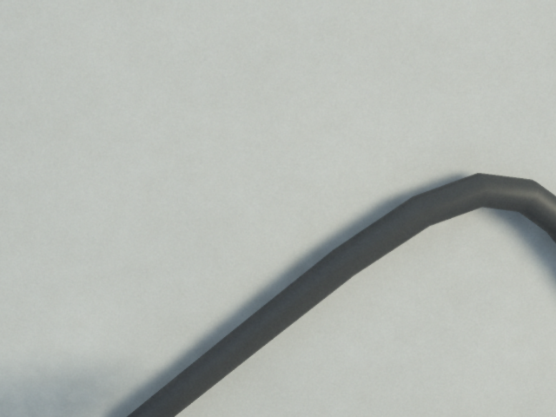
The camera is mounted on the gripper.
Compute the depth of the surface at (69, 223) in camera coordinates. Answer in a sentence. Along the camera's viewing axis, the surface at (69, 223) is 0.112 m out.
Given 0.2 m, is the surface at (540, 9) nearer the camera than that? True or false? true
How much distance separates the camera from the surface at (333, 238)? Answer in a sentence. In camera coordinates, the surface at (333, 238) has a depth of 0.115 m.
